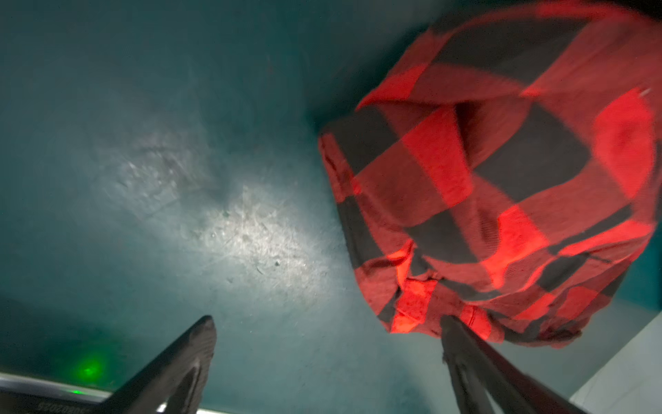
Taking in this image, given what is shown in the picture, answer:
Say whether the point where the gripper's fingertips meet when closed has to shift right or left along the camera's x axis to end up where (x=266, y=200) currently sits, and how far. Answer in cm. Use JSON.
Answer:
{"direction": "left", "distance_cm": 3.6}

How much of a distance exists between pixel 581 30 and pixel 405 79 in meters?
0.054

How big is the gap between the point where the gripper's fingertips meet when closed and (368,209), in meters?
0.060

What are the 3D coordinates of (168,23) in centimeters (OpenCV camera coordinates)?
(-6.7, -7.1, 9.7)

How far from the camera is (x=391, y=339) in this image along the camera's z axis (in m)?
0.233

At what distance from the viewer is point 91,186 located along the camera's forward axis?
11.0 centimetres

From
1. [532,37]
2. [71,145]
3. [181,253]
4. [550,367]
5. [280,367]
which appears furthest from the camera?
[550,367]

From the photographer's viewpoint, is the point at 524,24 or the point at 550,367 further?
the point at 550,367

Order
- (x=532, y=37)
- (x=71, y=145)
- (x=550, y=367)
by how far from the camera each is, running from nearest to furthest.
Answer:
1. (x=532, y=37)
2. (x=71, y=145)
3. (x=550, y=367)

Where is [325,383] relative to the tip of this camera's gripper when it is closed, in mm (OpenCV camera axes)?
(-2, 114, 133)

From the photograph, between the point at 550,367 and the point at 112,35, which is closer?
the point at 112,35

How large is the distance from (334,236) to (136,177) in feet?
0.381

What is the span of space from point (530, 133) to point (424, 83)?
4.4cm

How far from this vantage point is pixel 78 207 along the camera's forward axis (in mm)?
112

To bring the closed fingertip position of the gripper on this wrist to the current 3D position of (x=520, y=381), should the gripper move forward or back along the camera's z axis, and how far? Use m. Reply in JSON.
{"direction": "back", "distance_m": 0.029}

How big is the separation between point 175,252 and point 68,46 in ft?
0.313

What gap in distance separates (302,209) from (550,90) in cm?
12.3

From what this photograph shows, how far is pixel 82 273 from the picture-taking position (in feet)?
0.403

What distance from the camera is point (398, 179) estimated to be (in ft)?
0.340

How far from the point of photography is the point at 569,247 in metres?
0.128

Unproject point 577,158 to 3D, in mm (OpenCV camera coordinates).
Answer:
(97, -16, 90)

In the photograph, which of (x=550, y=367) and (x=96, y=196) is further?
(x=550, y=367)

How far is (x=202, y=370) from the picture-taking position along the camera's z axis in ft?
0.285

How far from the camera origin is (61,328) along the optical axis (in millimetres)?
130

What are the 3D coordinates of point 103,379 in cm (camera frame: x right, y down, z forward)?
(-14.6, 10.7, 15.0)

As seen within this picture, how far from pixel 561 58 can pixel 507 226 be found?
0.205ft

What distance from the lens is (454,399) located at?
13.32 inches
